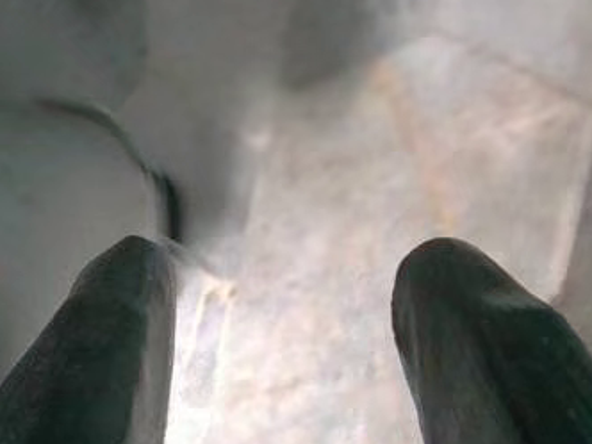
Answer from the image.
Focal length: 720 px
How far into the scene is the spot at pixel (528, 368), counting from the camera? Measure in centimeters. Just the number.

6.8

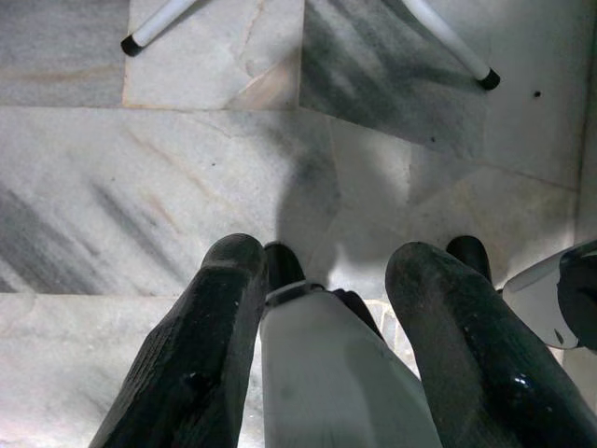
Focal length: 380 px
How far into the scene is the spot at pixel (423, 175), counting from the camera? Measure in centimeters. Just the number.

67.0

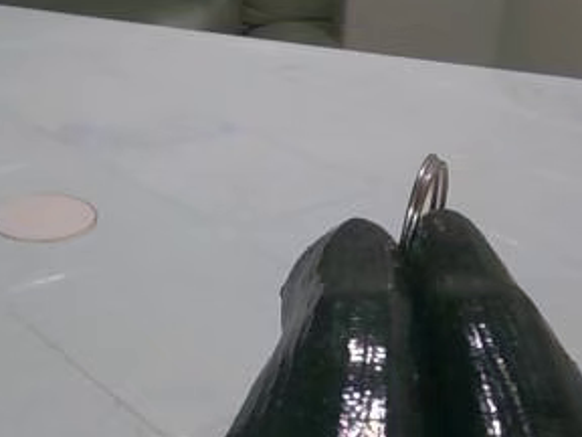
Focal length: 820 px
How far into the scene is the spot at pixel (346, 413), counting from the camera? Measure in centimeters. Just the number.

6.3

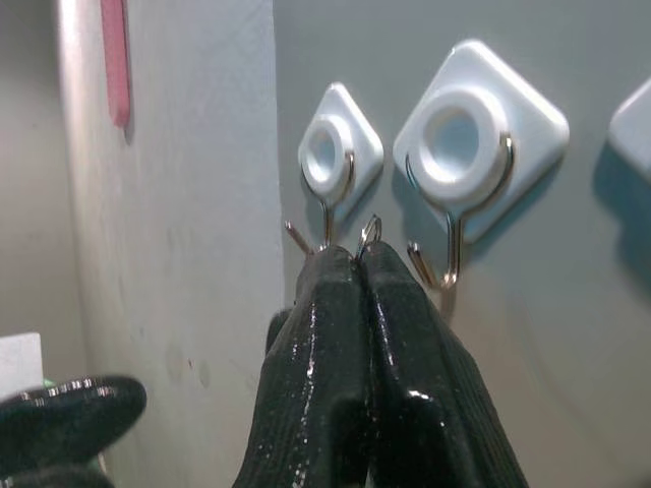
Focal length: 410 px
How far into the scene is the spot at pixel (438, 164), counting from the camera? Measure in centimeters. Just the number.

11.9

